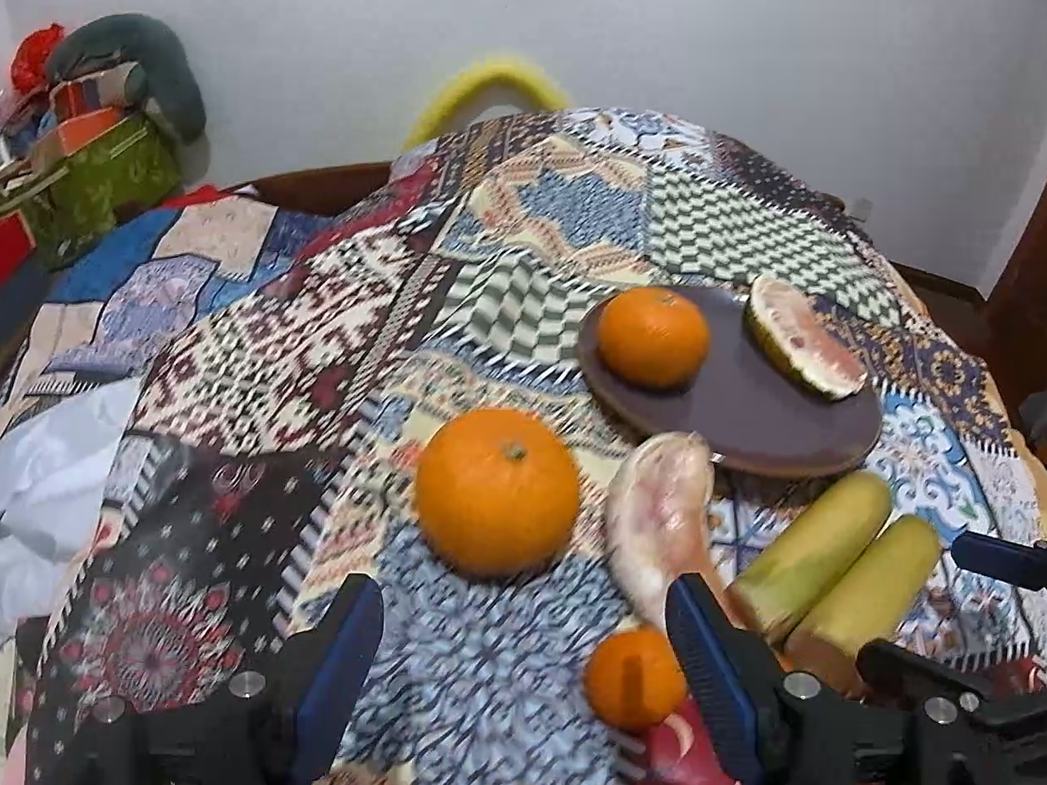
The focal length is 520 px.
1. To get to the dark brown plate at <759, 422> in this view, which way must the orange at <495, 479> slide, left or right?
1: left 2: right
2
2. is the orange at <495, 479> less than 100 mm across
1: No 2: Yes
2
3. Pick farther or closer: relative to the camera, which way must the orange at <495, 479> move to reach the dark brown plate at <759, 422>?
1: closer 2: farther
2
